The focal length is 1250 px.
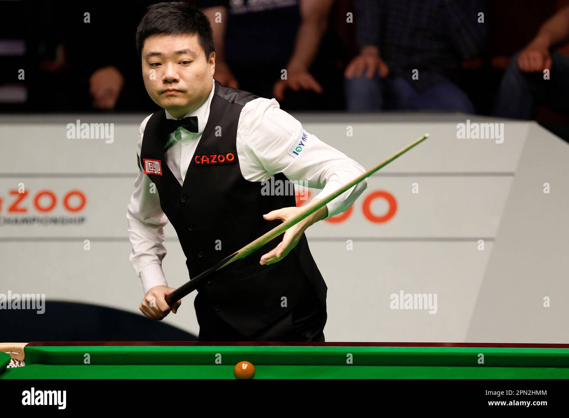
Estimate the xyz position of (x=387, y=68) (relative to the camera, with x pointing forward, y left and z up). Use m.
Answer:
(7.73, -0.63, 0.87)

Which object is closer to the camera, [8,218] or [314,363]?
[314,363]

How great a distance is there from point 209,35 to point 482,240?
353 centimetres

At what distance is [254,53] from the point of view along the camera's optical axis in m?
7.82

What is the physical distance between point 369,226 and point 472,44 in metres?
1.48

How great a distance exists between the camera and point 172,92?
395 centimetres

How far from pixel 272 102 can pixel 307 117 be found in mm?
3487

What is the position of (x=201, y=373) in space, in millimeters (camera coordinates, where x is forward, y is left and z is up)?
(3232, 215, -425)

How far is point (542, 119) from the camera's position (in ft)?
24.8

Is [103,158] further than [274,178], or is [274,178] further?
[103,158]

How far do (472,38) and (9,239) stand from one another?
123 inches

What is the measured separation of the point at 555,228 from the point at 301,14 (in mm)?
2022

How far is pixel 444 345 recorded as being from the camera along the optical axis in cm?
362

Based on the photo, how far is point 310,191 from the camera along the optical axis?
285 inches

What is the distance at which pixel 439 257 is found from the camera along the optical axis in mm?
7285

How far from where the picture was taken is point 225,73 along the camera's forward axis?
25.3 feet

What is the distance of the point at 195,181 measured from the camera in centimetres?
399

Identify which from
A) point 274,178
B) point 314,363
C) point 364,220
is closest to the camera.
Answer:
point 314,363

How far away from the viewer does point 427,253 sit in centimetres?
729

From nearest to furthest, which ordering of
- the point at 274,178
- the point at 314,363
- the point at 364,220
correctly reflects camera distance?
the point at 314,363, the point at 274,178, the point at 364,220

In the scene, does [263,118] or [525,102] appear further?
[525,102]

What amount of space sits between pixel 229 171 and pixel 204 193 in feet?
0.35

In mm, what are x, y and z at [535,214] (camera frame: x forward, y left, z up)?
(7344, -1467, -35)
